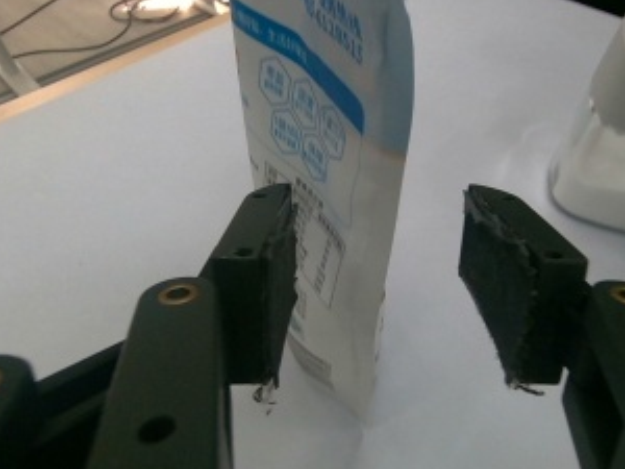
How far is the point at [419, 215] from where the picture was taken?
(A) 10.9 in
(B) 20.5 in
A
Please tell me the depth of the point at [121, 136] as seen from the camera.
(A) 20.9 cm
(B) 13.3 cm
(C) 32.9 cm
C
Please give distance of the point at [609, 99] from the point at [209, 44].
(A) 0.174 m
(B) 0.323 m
B
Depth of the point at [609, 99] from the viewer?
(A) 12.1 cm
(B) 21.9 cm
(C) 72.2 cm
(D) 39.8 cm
B
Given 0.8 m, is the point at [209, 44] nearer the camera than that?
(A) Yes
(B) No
A
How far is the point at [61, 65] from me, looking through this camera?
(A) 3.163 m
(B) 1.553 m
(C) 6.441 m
B
